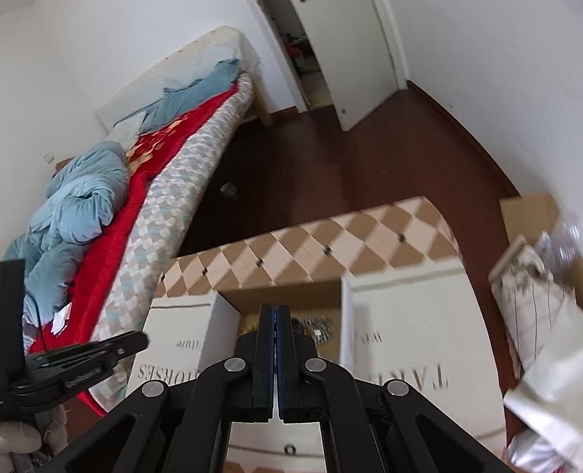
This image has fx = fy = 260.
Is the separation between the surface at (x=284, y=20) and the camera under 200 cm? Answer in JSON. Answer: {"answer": false}
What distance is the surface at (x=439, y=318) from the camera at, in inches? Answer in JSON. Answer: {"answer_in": 11}
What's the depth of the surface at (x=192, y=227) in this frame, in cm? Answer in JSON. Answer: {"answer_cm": 146}
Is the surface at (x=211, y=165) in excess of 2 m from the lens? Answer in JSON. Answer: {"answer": false}
